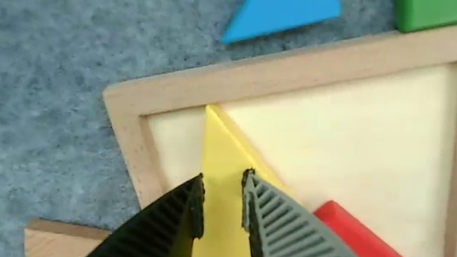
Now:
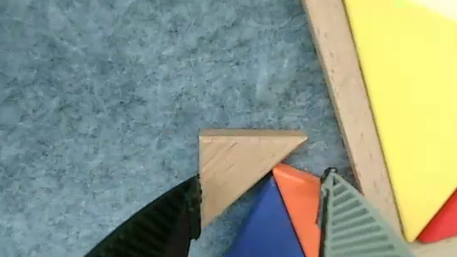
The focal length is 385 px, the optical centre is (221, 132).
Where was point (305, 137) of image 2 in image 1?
hidden
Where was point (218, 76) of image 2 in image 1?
[47, 180]
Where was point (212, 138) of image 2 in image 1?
[34, 232]
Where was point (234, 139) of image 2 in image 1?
[53, 235]
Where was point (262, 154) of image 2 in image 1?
[76, 250]
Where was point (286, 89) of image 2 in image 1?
[103, 197]
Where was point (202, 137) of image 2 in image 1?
[26, 230]
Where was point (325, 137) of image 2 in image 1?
hidden
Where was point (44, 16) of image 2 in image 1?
out of view
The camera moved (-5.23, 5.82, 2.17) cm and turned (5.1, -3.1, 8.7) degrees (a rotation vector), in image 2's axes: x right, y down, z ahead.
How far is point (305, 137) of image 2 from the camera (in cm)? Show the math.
Match in image 1: hidden, so can't triangulate
Estimated depth: about 12.3 cm
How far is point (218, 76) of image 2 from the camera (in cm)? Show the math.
Match in image 1: (47, 180)
Lens distortion: small
Without the rotation = (47, 180) rotated by (-5.1, 3.1, -8.7) degrees = (80, 238)
Disparity in y = 238 - 76 = 162 px
Pixels from centre = 238 - 132 = 106 px
Depth = (focal length * move down - pixels from centre * move ahead) / disparity = (385 * 5.82 - 106 * 2.17) / 162 = (2240.7 - 230.02) / 162 = 2010.68 / 162 = 12.4 cm
